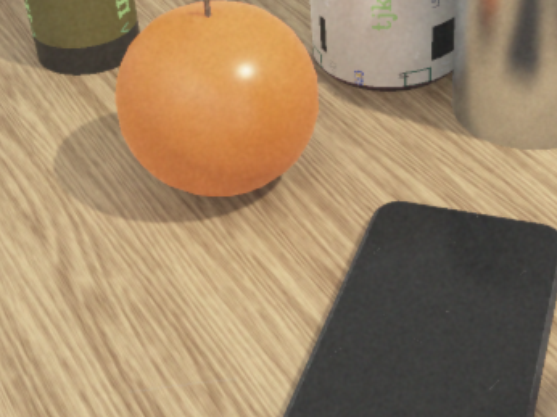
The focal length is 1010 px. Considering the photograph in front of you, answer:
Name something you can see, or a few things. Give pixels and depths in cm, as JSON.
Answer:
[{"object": "phone", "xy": [417, 383], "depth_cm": 31.7}, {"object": "mug", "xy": [552, 0], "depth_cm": 37.7}]

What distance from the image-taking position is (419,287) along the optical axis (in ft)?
1.149

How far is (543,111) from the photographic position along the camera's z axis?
1.342ft

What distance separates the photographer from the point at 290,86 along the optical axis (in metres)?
0.374

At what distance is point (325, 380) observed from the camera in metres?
0.321

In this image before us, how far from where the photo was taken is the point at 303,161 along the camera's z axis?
42.7cm

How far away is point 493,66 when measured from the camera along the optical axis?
405mm

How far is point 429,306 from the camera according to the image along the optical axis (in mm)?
343

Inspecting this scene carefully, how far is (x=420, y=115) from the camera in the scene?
1.469ft
